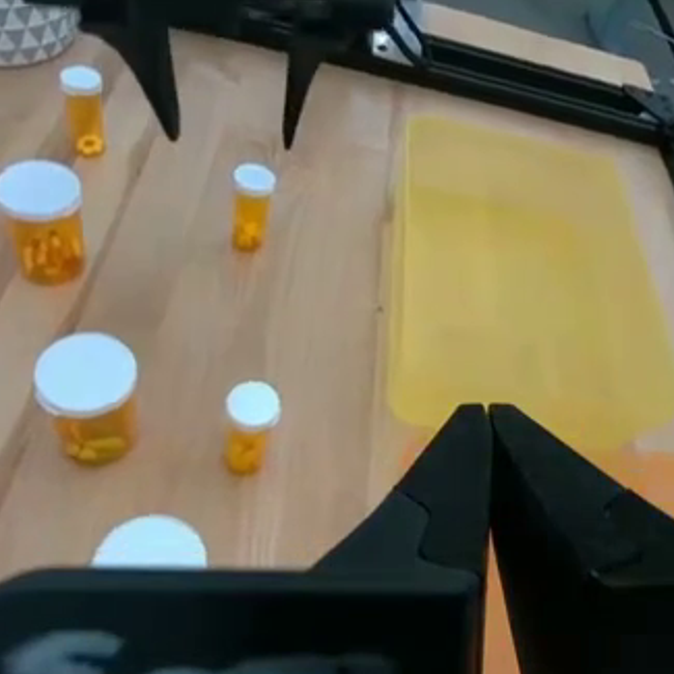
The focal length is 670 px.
> Which half of the frame is the better place to drop a tool that must not touch the medicine bottle located at (38, 187), left or right?
[A] left [B] right
[B] right
> From the camera's view, which side of the medicine bottle located at (38, 187), right or left, is farther from the gripper?
[A] right [B] left
[B] left
> Which of the medicine bottle located at (38, 187) or the white cap located at (86, 376) leaves more empty space between itself and the top of the image?
[A] the white cap [B] the medicine bottle
[A] the white cap
